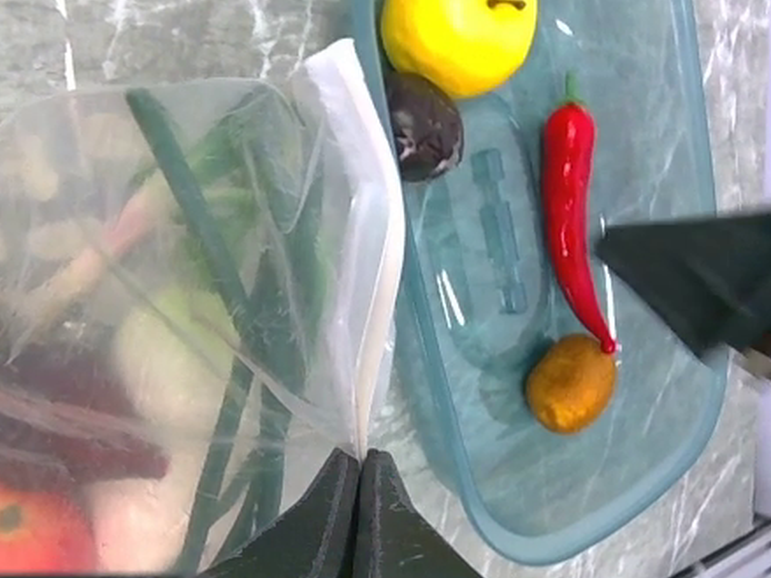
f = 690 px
Prompt: The red chili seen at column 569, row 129: nearer than 300 millimetres to the end effector's fingertips?
Response: Nope

Prompt: Verify: TCP axis passes within 20 millimetres of the yellow round fruit seen at column 457, row 14.
Response: Nope

Prompt: how far in front of the tool tip is the yellow round fruit seen at column 457, row 14, along the approach
Roughly is fine. Tell me briefly.
Response: 266 millimetres.

Prompt: In this picture, the teal tray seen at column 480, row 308 is left of the gripper or right? Tell me briefly.
Response: Easy: right.

Prompt: how far ahead along the gripper direction is the teal tray
Roughly is fine. Tell me briefly.
Response: 238 millimetres along the approach axis.

